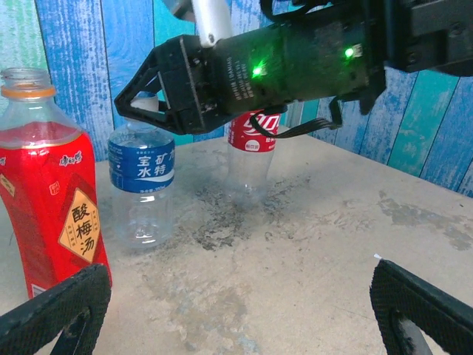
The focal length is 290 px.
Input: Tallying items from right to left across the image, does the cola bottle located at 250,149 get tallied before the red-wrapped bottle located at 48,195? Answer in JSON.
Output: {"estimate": "yes"}
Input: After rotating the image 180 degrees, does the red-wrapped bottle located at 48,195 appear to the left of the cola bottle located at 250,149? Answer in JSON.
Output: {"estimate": "no"}
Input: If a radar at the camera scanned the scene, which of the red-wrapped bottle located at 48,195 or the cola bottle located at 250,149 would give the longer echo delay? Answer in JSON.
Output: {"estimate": "the cola bottle"}
